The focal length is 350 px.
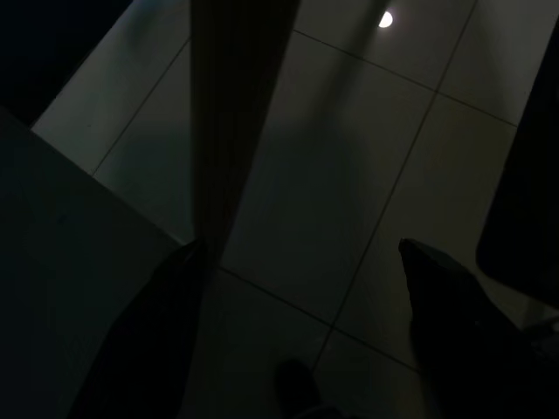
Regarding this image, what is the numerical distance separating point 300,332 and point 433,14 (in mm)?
816

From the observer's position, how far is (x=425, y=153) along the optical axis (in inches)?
30.12

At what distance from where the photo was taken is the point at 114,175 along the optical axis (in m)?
0.739

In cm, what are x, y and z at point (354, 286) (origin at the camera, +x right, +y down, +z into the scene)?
(14.4, 14.8, 67.6)

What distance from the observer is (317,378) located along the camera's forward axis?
2.059 ft

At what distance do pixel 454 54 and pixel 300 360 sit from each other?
778 mm

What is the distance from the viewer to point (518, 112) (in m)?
0.795

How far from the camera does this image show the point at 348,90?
2.630ft

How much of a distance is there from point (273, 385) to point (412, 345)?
10.51 inches

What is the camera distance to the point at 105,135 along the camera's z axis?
0.762 meters

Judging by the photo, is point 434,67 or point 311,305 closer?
point 311,305

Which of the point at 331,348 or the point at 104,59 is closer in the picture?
the point at 331,348

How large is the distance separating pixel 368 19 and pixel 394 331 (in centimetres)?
72.1

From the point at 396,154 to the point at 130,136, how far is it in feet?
1.912

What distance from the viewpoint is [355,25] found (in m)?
0.842

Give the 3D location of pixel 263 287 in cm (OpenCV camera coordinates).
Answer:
(-3.1, 14.7, 66.8)

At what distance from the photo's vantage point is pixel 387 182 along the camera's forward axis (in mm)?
744

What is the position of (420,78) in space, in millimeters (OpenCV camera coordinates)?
(329, -308, 812)

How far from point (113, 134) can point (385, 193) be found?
23.69 inches

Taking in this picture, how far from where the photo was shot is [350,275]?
683 millimetres
